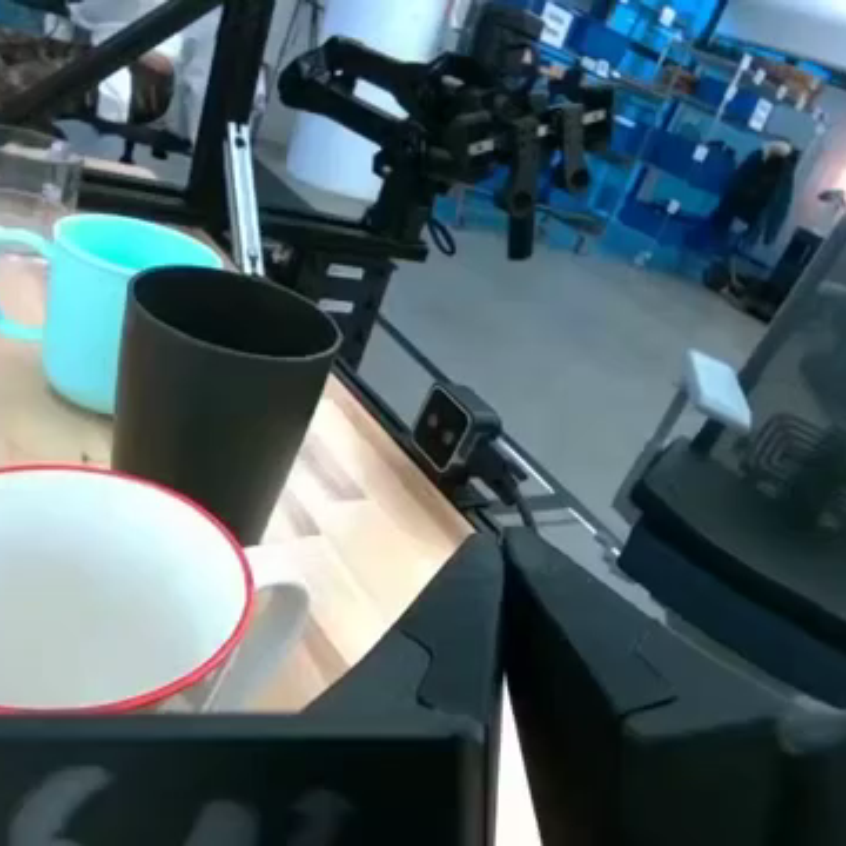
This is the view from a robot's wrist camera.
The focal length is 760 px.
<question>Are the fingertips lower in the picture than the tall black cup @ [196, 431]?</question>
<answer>Yes.</answer>
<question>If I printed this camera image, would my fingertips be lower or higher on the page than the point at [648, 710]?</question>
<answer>The fingertips are higher in the camera image.</answer>
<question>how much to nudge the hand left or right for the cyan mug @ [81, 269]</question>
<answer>Roughly 7.2 inches to the left.</answer>
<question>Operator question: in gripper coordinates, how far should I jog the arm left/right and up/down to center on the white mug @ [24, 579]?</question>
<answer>The sideways and vertical offset from the gripper's axis to the white mug @ [24, 579] is 4.4 inches to the left and 1.8 inches down.</answer>
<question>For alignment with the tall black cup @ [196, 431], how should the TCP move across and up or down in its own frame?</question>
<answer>You'd move 3.5 inches to the left and 1.4 inches down.</answer>
